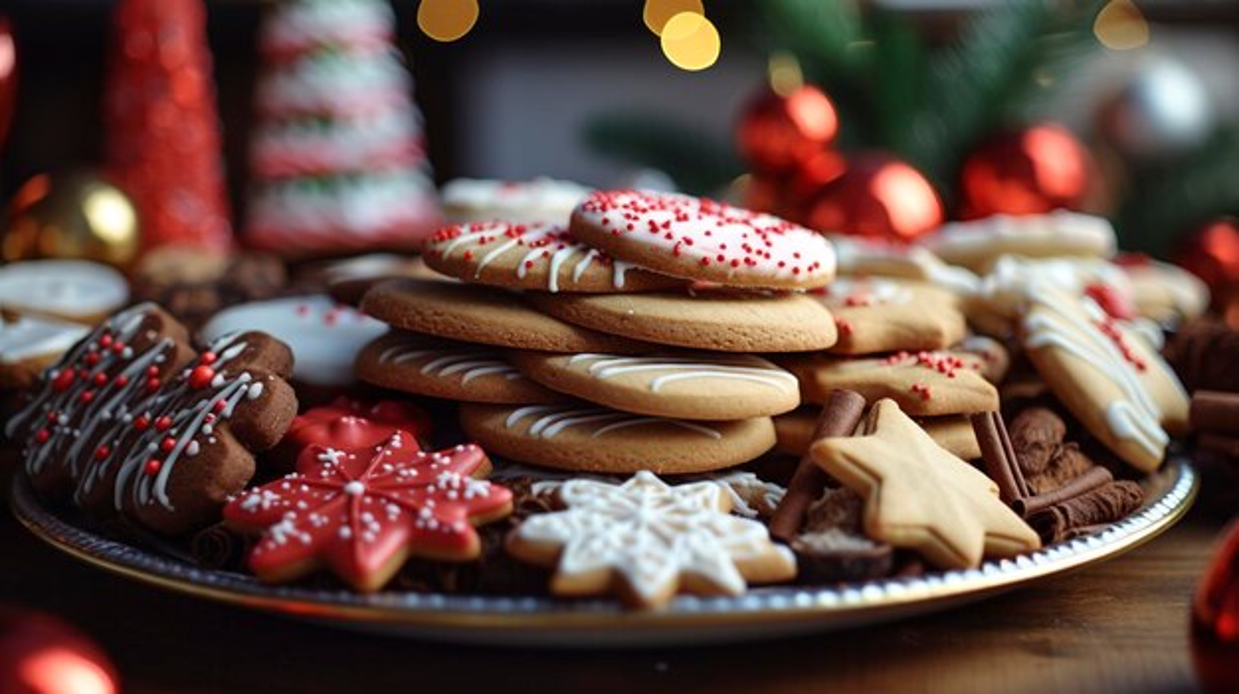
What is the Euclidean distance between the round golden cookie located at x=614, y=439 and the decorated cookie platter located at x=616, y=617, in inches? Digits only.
3.2

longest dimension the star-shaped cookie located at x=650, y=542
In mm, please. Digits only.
64

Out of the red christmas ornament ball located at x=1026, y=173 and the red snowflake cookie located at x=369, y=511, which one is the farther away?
red christmas ornament ball

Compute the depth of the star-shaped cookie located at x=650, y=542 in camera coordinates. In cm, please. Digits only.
45.5

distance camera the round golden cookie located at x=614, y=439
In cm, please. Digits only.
51.1

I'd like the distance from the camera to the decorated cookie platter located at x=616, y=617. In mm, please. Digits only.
438

